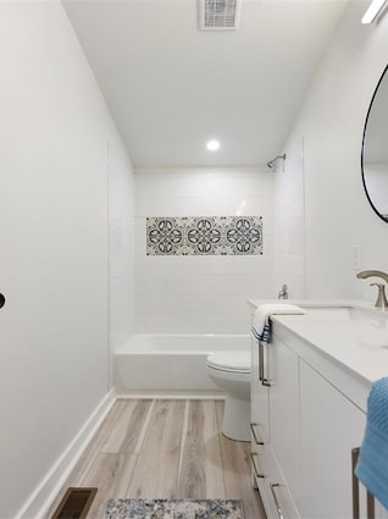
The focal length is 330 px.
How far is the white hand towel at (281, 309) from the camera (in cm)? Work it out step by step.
Edges: (254, 339), (297, 305)
Real size ≈ 19.8 cm
Apparent size = √((297 − 254)² + (339 − 305)²) = 55 px
Depth = focal length × real size / apparent size = 330 × 19.8 / 55 = 118.8 cm
